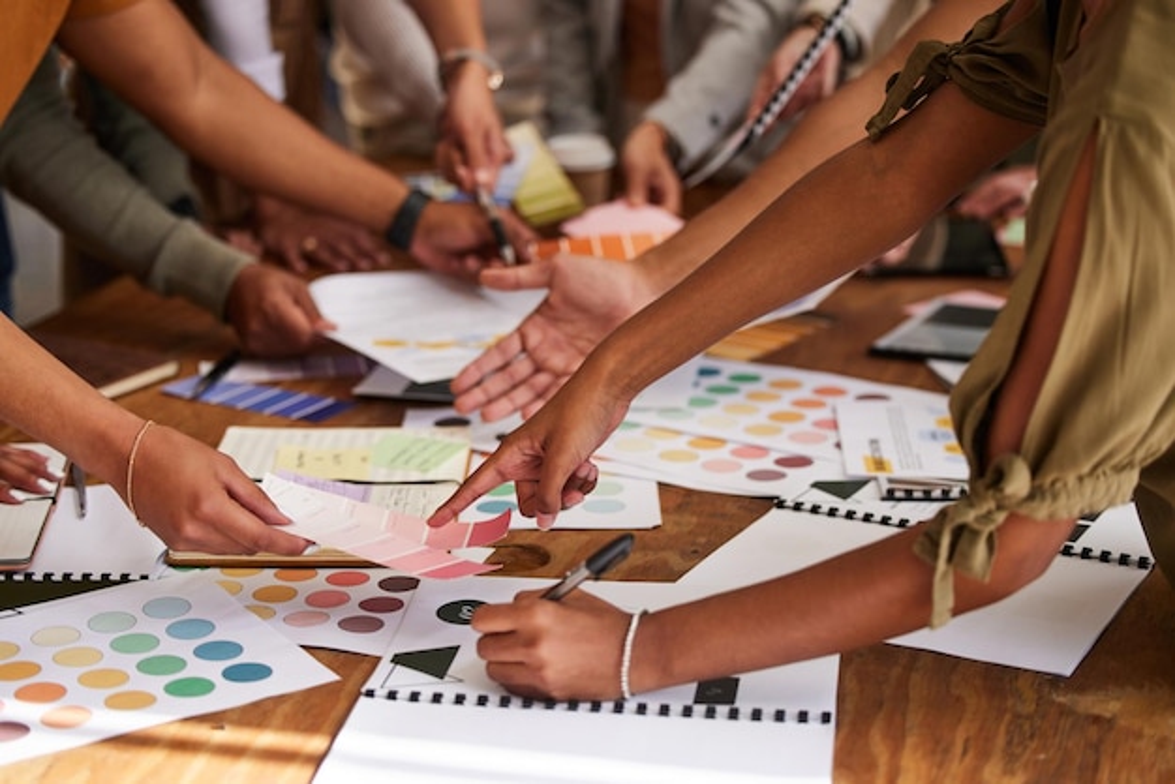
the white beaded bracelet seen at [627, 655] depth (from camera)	61.0 in
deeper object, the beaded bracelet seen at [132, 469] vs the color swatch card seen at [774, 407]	The color swatch card
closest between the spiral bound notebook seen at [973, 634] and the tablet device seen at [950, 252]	The spiral bound notebook
